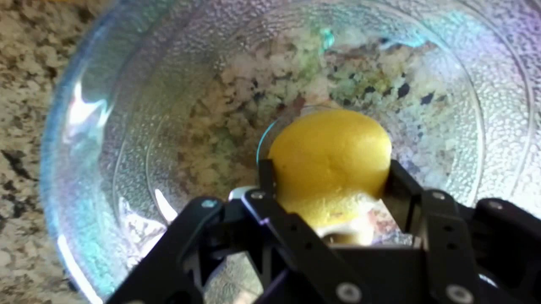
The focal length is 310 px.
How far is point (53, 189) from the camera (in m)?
0.139
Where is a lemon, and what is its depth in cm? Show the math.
Position in the image: (329, 152)
Edge pixels: (321, 111), (344, 222)
Apparent size = sqrt((344 - 321)**2 + (222 - 111)**2) = 113 px
Real size ~ 5.9 cm
Distance = focal length * real size / apparent size = 310 * 5.9 / 113 = 16.2 cm
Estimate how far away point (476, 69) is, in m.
0.186
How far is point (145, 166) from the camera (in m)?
0.195
